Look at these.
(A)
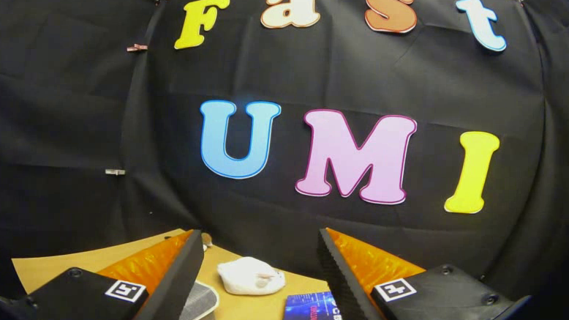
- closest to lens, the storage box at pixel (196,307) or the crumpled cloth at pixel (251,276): storage box
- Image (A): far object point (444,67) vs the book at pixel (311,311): point (444,67)
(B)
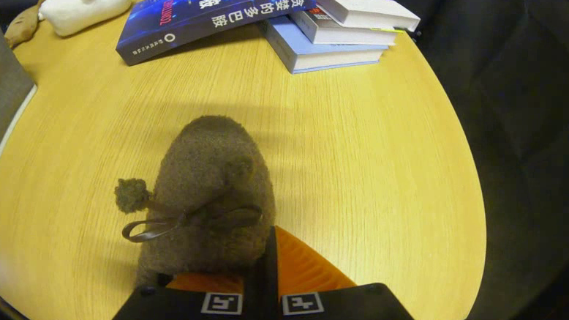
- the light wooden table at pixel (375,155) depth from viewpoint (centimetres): 24.8
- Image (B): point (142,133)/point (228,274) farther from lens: point (142,133)
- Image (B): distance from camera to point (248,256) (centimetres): 11.6
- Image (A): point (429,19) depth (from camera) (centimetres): 61.4
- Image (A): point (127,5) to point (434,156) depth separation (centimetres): 21.2
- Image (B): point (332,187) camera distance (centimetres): 22.3
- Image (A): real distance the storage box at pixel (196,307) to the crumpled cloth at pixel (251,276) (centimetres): 21.4
